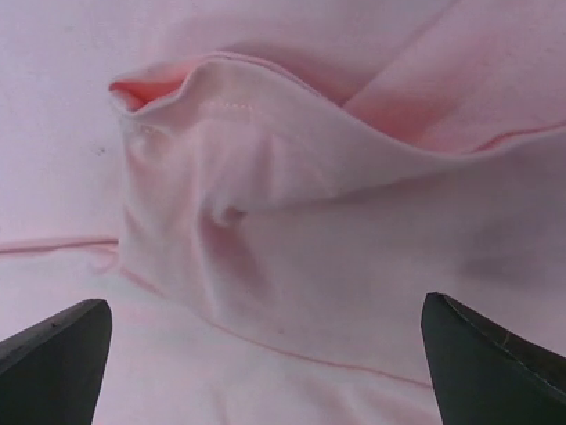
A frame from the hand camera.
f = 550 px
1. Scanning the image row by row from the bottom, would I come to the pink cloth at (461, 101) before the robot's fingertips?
no
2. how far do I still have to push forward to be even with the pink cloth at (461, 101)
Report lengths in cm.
3.7
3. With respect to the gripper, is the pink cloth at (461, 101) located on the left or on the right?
right
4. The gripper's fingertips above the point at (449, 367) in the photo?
yes
